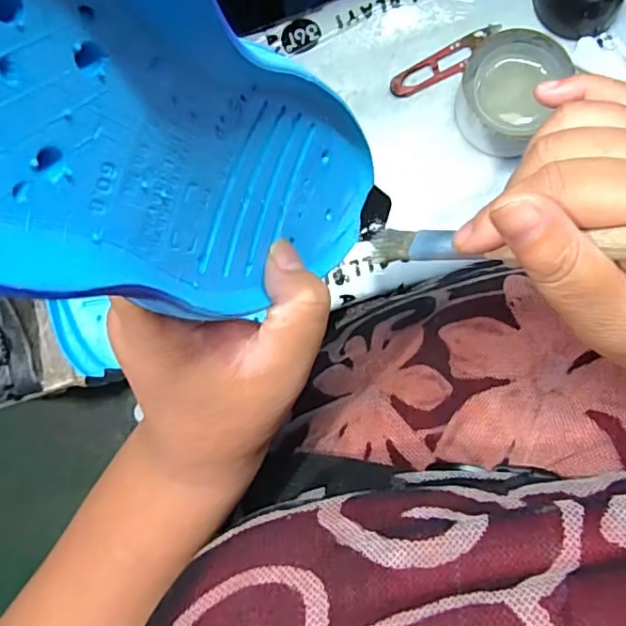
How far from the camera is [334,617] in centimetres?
17.4

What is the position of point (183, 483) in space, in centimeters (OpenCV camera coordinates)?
(-4.9, 6.6, 24.2)

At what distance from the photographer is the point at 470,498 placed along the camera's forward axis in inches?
7.76

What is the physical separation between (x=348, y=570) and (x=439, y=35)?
15.80 inches

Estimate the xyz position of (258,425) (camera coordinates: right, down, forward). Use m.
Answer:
(-0.019, 0.041, 0.227)

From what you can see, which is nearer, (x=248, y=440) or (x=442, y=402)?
(x=248, y=440)

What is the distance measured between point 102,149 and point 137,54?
0.02m

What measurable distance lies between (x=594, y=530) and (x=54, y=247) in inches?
6.68

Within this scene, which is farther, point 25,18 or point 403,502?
point 403,502

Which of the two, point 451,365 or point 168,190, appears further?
point 451,365

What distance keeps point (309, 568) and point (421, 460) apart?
3.42 inches

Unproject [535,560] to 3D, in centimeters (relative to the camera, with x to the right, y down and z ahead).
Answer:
(6.9, 7.4, 17.2)

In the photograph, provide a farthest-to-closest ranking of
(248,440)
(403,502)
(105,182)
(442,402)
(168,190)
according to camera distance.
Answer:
(442,402) → (248,440) → (403,502) → (168,190) → (105,182)

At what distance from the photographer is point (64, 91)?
11.0 centimetres

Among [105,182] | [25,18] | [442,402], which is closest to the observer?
[25,18]

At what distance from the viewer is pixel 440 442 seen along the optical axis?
0.26 metres

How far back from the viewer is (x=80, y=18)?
4.17 inches

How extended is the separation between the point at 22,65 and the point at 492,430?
0.720 ft

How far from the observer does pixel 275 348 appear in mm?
211

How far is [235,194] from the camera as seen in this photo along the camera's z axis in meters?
0.19

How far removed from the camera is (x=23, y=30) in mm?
98

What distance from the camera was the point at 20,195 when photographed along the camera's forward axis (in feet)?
0.36

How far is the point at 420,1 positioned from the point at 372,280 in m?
0.24
